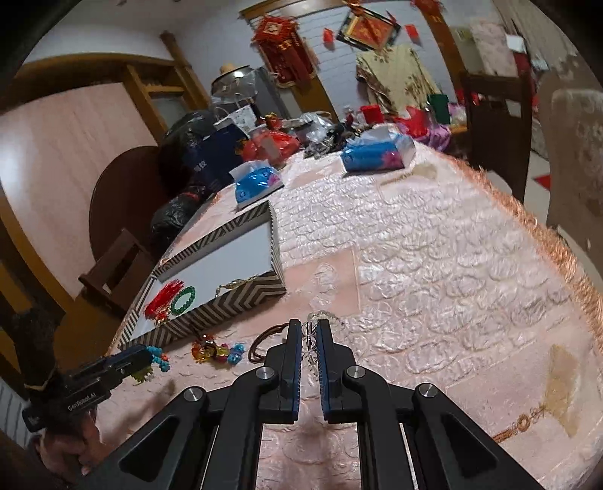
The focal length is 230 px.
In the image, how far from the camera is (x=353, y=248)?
0.898 ft

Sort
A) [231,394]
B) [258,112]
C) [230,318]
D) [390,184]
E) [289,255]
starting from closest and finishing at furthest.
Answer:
[231,394] → [230,318] → [289,255] → [390,184] → [258,112]

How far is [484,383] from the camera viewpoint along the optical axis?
0.349ft

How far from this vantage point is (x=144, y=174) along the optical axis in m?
1.18

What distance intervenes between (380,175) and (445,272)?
27.1cm

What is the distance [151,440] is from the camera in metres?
0.04

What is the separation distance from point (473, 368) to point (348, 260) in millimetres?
177

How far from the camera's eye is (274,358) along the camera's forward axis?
0.09 m

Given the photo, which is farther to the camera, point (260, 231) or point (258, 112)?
point (258, 112)

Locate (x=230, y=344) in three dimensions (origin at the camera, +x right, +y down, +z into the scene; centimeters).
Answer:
(-8.3, 8.6, 24.5)

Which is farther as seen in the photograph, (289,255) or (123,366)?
(289,255)

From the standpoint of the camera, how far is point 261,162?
1.901ft

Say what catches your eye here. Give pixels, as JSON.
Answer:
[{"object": "clear bead bracelet", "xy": [310, 334]}]

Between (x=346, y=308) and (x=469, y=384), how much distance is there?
0.13 metres

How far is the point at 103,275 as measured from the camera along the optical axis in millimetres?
705

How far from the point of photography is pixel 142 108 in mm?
1235

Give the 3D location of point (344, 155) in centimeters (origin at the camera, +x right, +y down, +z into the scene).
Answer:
(8.5, -23.2, 43.5)

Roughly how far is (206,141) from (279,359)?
102.3cm
